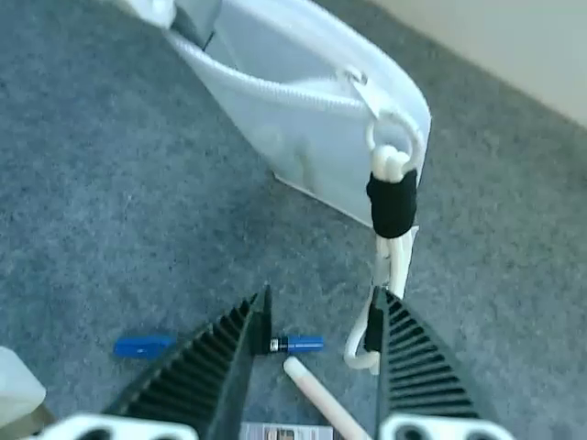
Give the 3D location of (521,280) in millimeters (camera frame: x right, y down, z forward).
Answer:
(172, 47, 328)

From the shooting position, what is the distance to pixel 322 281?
12.33 inches

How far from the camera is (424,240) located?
0.338 meters

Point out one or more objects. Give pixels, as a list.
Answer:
- white cord (383,266)
- black bead (393,203)

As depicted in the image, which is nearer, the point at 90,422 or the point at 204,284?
the point at 90,422

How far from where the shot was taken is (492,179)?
14.87 inches

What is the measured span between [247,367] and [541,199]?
13.89 inches

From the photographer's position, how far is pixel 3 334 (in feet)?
0.891

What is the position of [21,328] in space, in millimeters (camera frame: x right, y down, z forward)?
(-188, 72, 275)

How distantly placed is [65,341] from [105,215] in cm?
9.7

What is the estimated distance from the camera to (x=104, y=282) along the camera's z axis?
296 millimetres

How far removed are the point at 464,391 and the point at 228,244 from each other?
25.4 cm

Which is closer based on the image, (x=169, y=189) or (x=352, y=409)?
(x=352, y=409)

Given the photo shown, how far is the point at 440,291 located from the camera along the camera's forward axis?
1.037 feet

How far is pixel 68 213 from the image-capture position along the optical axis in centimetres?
32.0

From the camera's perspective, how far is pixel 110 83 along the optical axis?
387 mm

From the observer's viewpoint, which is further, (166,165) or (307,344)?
(166,165)

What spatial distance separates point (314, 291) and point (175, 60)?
270mm
